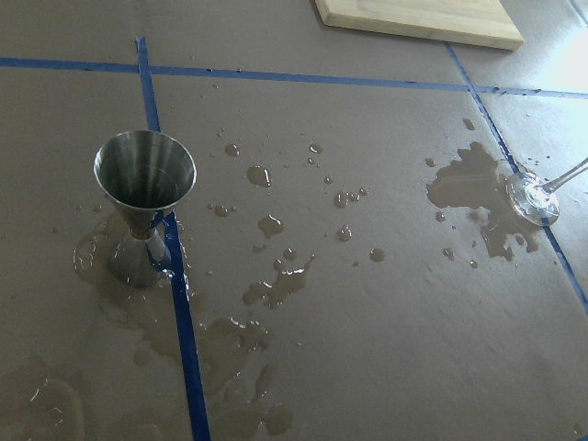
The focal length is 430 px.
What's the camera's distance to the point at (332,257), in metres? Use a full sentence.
The range from the camera to the point at (332,257) is 0.362 m.
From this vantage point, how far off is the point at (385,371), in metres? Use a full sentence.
The camera is separated from the point at (385,371) by 0.329 m.
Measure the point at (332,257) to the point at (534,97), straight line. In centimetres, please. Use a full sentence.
The estimated distance from the point at (534,97) to the point at (332,257) is 43.0 cm.
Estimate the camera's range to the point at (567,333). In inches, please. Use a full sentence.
Looking through the camera, the point at (567,333) is about 16.1 in away.
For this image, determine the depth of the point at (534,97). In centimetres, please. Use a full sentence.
Along the camera's viewing axis, the point at (534,97) is 59.2 cm out.
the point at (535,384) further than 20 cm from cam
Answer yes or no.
Yes
